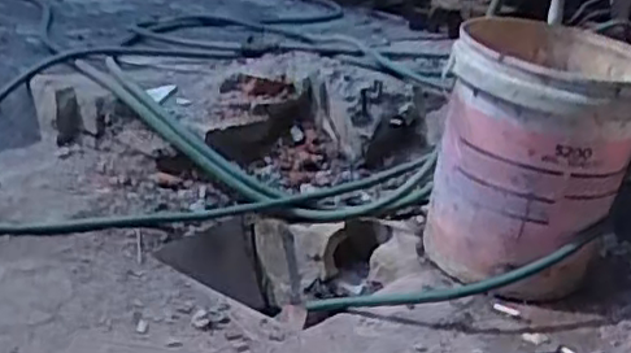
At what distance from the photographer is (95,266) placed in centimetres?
116.9

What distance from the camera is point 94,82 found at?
4.992 feet

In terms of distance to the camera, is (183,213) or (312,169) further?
(312,169)

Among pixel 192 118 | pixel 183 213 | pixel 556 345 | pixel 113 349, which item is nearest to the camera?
pixel 113 349

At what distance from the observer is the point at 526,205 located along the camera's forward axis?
1.166 meters

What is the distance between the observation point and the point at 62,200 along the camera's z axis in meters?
1.340

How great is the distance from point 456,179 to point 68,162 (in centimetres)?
69.1

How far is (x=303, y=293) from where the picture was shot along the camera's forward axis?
140.1cm

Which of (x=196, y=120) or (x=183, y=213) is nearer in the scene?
(x=183, y=213)

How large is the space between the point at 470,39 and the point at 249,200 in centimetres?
47.8

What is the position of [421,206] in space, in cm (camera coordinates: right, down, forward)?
(19.1, 5.5, 147.0)

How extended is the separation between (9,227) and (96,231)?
5.20 inches

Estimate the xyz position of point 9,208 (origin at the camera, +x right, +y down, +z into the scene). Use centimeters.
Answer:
(-50.4, 5.2, 134.4)

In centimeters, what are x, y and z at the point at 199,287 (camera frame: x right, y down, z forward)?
(-16.6, 15.8, 116.2)

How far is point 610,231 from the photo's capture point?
4.466 feet

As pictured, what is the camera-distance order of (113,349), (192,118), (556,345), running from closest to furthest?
(113,349) < (556,345) < (192,118)

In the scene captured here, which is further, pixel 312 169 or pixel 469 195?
pixel 312 169

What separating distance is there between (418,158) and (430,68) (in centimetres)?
22.9

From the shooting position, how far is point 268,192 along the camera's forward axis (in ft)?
4.724

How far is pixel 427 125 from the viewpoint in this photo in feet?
5.448

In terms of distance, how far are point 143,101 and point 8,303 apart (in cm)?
54.9

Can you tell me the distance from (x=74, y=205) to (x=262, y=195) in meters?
0.318

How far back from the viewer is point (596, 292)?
1.263 m
